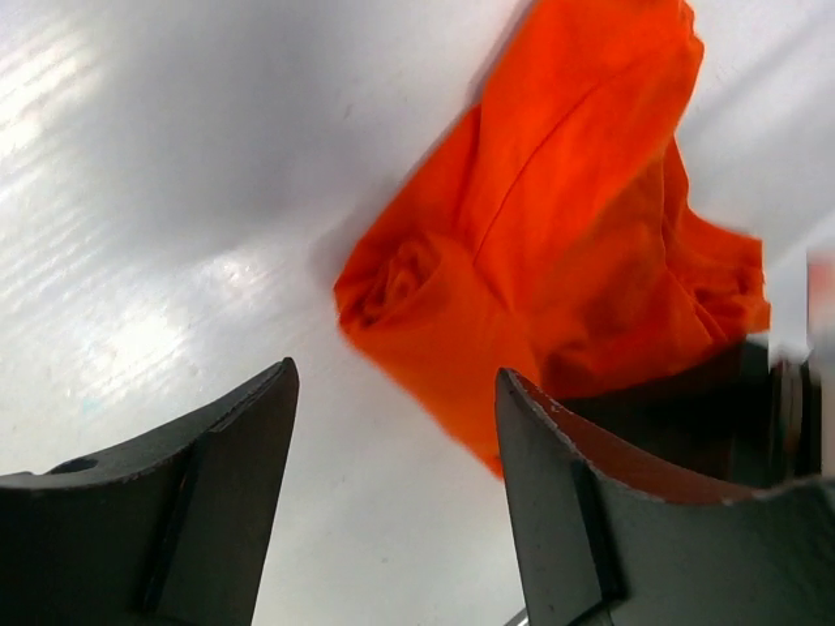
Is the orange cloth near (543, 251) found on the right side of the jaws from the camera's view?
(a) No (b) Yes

b

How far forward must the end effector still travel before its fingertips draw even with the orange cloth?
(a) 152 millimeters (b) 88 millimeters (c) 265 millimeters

b

